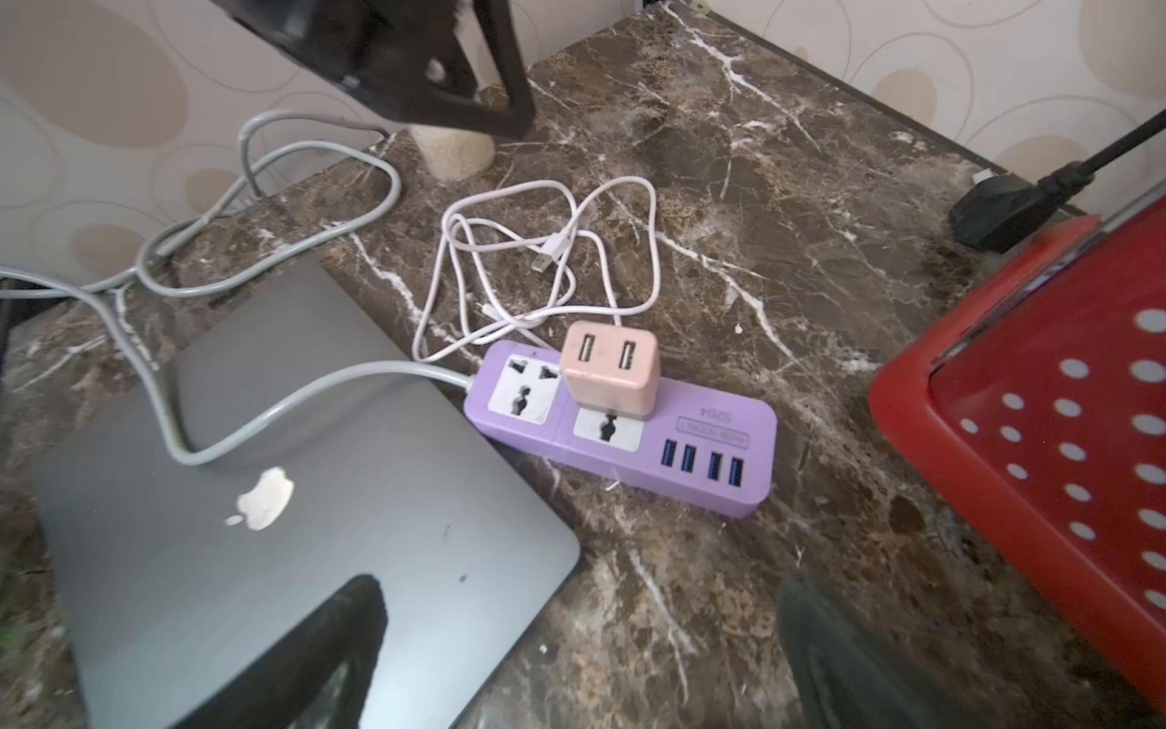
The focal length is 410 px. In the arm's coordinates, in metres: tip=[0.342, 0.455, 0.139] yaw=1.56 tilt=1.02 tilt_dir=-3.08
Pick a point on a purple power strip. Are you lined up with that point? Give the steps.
Purple power strip: pixel (630, 435)
Where the gripper would land if lowered vertically: (609, 614)
Offset right in the picture: about 0.014 m
Offset up in the picture: about 0.071 m
Picture right, in the arm's axes = (cos(yaw), sin(yaw)) = (cos(1.56), sin(1.56)) = (0.011, 1.000)
Picture up, in the arm's axes = (-sin(yaw), cos(yaw)) = (-1.000, 0.011)
Move = offset right * picture right + offset up * picture up = 0.014 * (0.011, 1.000) + 0.071 * (-1.000, 0.011) = (-0.071, 0.015) m
New position = tip + move = (0.342, 0.455) + (-0.071, 0.015) = (0.271, 0.470) m
Length of the move = sqrt((-0.071)^2 + 0.015^2) = 0.073 m
Lined up (within 0.02 m)? 0.073 >= 0.02, so no
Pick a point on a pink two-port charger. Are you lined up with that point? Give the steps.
Pink two-port charger: pixel (608, 370)
Where the gripper would land if lowered vertically: (609, 614)
Offset right in the picture: about 0.005 m
Offset up in the picture: about 0.080 m
Picture right, in the arm's axes = (cos(yaw), sin(yaw)) = (cos(1.56), sin(1.56)) = (0.011, 1.000)
Picture up, in the arm's axes = (-sin(yaw), cos(yaw)) = (-1.000, 0.011)
Move = offset right * picture right + offset up * picture up = 0.005 * (0.011, 1.000) + 0.080 * (-1.000, 0.011) = (-0.080, 0.006) m
New position = tip + move = (0.342, 0.455) + (-0.080, 0.006) = (0.262, 0.461) m
Length of the move = sqrt((-0.080)^2 + 0.006^2) = 0.080 m
Lined up (within 0.02 m)? 0.080 >= 0.02, so no
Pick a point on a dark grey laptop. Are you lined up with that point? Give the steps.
Dark grey laptop: pixel (285, 505)
Where the gripper would land if lowered vertically: (609, 614)
Offset right in the picture: about -0.181 m
Offset up in the picture: about 0.047 m
Picture right, in the arm's axes = (cos(yaw), sin(yaw)) = (cos(1.56), sin(1.56)) = (0.011, 1.000)
Picture up, in the arm's axes = (-sin(yaw), cos(yaw)) = (-1.000, 0.011)
Move = offset right * picture right + offset up * picture up = -0.181 * (0.011, 1.000) + 0.047 * (-1.000, 0.011) = (-0.049, -0.180) m
New position = tip + move = (0.342, 0.455) + (-0.049, -0.180) = (0.293, 0.275) m
Length of the move = sqrt((-0.049)^2 + (-0.180)^2) = 0.187 m
Lined up (within 0.02 m)? 0.187 >= 0.02, so no
